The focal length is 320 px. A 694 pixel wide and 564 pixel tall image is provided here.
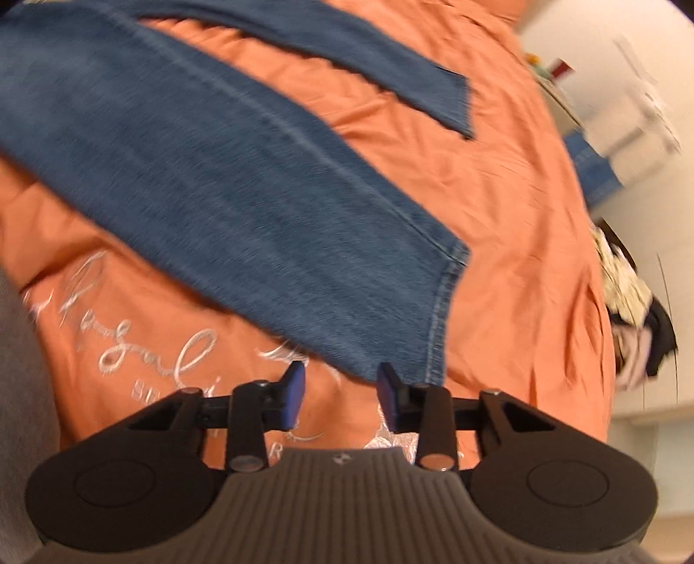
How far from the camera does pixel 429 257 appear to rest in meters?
0.28

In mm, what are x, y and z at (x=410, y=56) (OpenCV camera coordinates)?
(102, -368, 396)

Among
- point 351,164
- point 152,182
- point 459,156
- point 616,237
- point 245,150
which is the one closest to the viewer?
point 152,182

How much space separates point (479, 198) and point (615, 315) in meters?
1.23

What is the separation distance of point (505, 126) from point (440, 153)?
217 mm

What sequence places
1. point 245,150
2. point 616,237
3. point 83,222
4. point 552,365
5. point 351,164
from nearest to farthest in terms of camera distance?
point 83,222 → point 245,150 → point 351,164 → point 552,365 → point 616,237

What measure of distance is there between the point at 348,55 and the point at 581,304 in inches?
18.72

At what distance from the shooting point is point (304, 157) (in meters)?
0.26

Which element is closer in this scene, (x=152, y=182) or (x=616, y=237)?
(x=152, y=182)

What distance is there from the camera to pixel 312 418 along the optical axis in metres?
0.20

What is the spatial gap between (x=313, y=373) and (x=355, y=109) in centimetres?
27.6

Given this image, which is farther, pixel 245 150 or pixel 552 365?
pixel 552 365

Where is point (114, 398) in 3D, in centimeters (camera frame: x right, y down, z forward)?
(-13.2, 6.1, 14.2)

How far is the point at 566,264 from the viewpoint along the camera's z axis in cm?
38.1

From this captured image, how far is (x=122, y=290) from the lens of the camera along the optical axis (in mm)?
162

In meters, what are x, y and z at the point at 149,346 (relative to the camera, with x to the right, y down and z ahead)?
(-0.114, 0.032, 0.161)

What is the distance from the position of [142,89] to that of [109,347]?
0.749ft

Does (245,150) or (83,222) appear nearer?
(83,222)

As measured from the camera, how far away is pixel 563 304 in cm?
36.0

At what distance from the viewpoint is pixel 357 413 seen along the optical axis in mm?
210

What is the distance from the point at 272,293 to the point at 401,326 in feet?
0.34

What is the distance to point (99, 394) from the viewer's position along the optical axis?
5.45 inches

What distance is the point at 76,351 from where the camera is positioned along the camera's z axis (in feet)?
0.46
